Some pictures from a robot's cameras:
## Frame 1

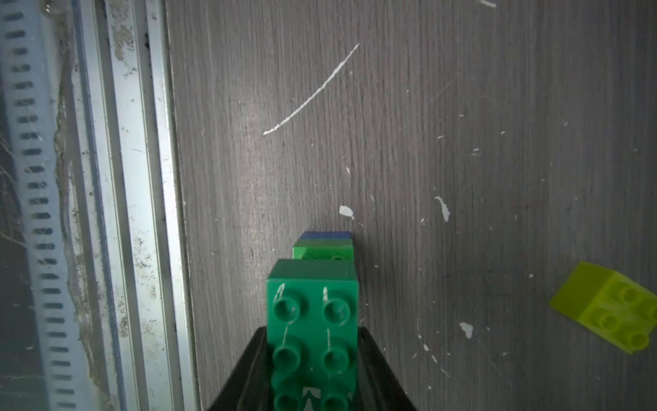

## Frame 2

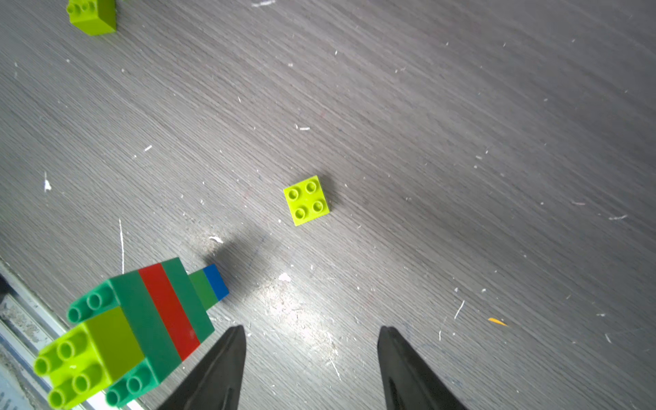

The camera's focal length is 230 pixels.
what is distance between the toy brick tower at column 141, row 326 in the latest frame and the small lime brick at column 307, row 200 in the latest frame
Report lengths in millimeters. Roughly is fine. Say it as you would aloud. One hundred thirty-one millimetres.
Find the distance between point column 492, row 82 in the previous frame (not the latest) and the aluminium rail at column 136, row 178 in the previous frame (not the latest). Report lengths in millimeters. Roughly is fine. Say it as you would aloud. Two hundred forty-three millimetres.
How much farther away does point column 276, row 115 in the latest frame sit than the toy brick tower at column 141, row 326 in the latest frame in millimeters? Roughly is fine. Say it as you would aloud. Eighty-four millimetres.
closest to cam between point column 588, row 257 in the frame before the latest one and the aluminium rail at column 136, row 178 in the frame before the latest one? Point column 588, row 257 in the frame before the latest one.
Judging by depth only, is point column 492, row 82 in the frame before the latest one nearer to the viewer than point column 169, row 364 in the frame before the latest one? Yes.
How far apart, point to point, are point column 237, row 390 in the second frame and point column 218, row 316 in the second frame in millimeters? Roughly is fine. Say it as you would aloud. One hundred sixty-two millimetres.
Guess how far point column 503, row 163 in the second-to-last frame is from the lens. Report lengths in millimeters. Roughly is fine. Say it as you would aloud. One hundred thirty-eight millimetres.
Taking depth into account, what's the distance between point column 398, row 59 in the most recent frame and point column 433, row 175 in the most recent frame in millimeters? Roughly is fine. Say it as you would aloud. Ninety-nine millimetres.
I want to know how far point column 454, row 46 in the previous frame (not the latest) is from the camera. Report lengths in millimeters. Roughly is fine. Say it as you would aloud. One hundred thirty-six millimetres.
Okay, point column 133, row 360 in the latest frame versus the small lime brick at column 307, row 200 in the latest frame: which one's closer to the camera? Point column 133, row 360 in the latest frame.
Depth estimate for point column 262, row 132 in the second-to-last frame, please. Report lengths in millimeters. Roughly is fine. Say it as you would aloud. One hundred fifty-four millimetres.
